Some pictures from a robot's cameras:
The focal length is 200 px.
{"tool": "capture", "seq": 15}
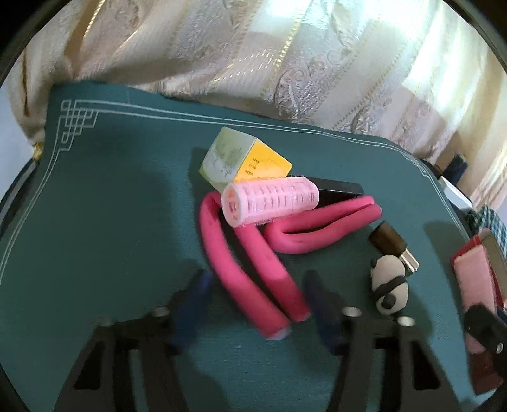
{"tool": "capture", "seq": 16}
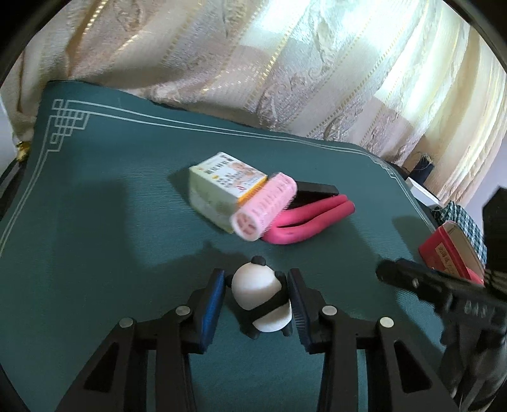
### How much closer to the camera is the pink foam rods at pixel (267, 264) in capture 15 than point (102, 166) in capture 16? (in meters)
0.063 m.

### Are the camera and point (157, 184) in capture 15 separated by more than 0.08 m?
Yes.

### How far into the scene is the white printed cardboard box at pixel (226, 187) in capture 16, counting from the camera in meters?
0.145 m.

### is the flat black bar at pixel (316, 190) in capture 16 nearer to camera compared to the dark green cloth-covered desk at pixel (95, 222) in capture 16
No.

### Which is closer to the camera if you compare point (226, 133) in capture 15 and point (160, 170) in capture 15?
Point (226, 133) in capture 15.

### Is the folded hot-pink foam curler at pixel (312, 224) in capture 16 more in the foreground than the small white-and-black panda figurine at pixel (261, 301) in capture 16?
No.

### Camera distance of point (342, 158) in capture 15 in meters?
0.262 m.

